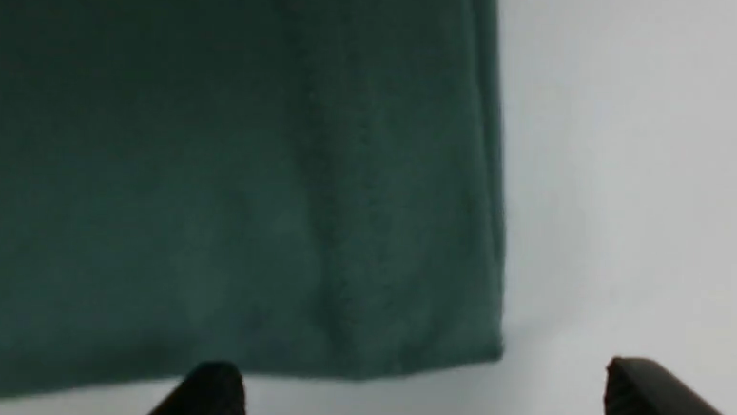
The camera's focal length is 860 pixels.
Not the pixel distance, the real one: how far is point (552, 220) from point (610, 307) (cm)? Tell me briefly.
Around 1.9 centimeters, point to point.
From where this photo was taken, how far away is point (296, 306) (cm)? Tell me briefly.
Somewhere near 13.4 centimeters.
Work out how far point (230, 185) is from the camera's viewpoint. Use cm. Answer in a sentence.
That's 12.5 centimeters.
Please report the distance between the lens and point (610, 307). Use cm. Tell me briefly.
Maybe 13.5 centimeters.
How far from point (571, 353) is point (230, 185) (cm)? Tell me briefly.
Close to 6.1 centimeters.
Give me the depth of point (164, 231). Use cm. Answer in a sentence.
That's 12.8 centimeters.
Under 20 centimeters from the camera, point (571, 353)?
yes
